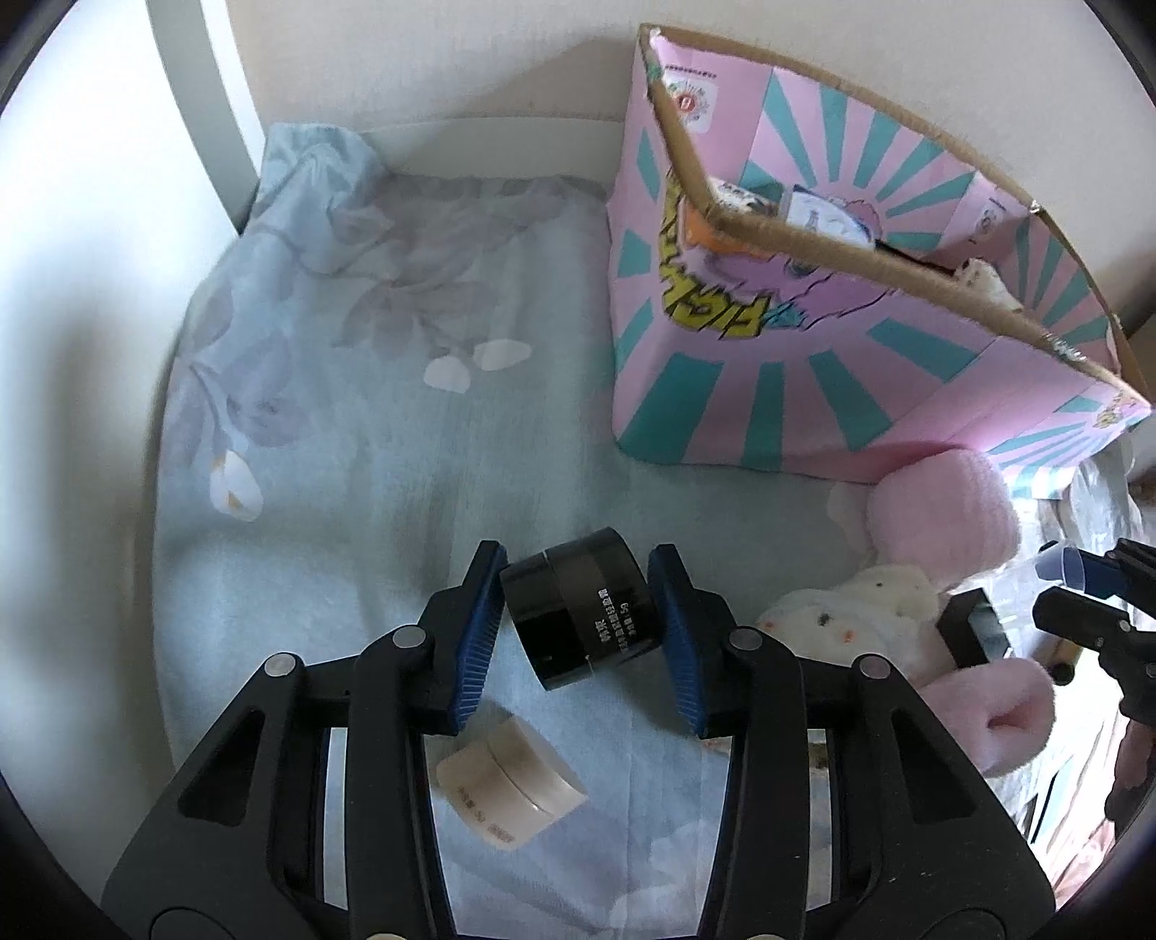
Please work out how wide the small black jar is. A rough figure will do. Approximately 0.03 metres
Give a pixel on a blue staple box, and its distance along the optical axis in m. The camera can't see the blue staple box from here.
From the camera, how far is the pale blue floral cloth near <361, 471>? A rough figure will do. Approximately 0.16 metres
